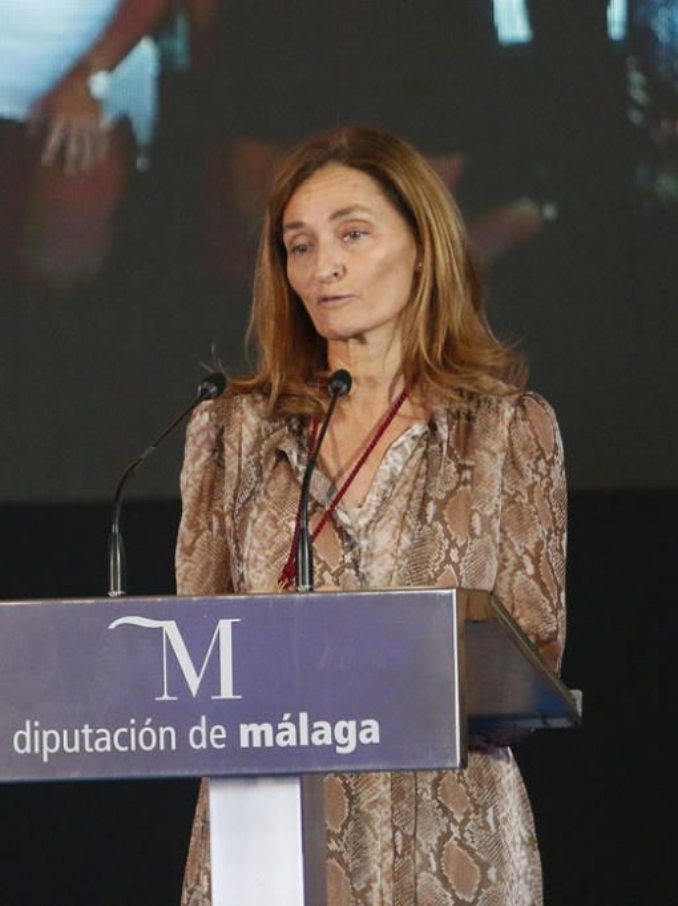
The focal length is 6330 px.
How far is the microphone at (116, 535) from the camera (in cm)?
724.9
